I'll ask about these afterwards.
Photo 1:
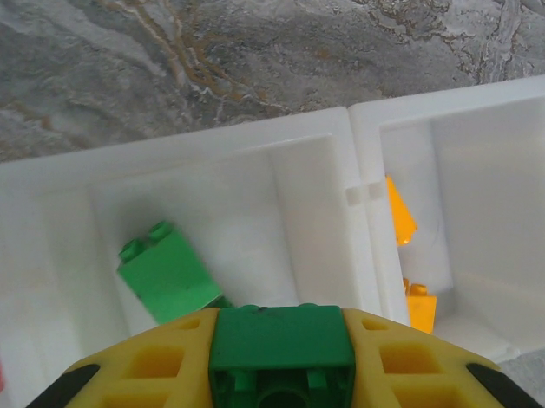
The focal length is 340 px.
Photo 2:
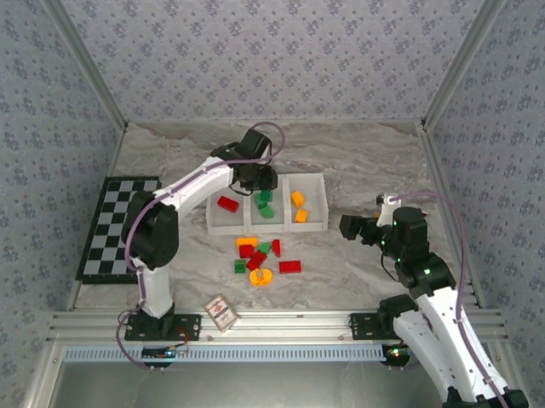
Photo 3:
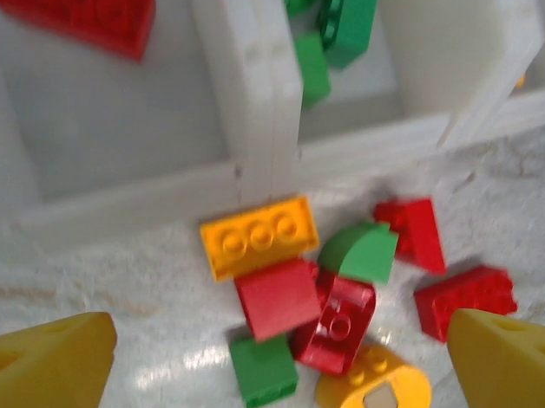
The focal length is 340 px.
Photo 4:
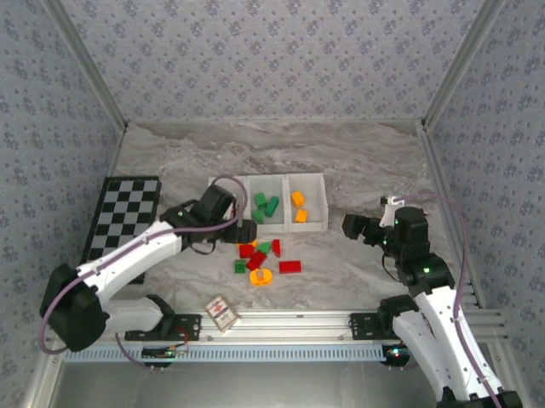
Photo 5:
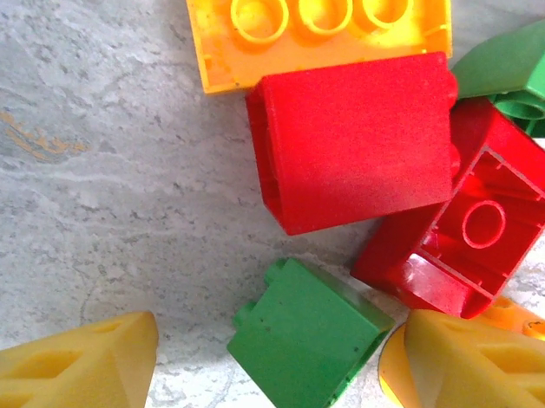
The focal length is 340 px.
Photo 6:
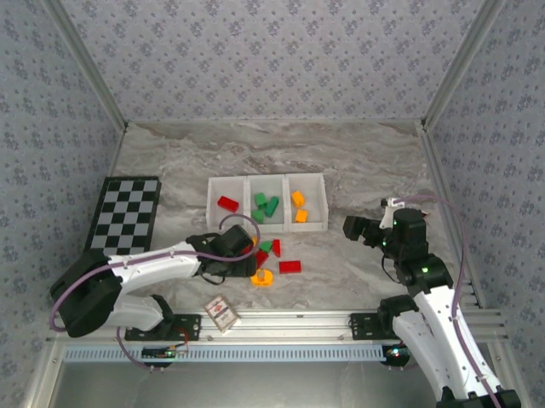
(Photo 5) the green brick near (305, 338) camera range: 3.0 in
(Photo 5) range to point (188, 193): 3.7 in
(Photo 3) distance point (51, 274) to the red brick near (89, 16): 5.1 in
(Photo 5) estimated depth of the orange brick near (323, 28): 3.1 in
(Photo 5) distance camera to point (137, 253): 3.7 in
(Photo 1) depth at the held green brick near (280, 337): 2.9 in
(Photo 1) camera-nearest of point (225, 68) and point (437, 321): point (225, 68)
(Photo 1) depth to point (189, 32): 7.3 in
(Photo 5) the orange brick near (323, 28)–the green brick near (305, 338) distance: 2.8 in
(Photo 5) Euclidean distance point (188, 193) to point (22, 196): 1.6 in
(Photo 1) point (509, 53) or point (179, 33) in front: point (179, 33)
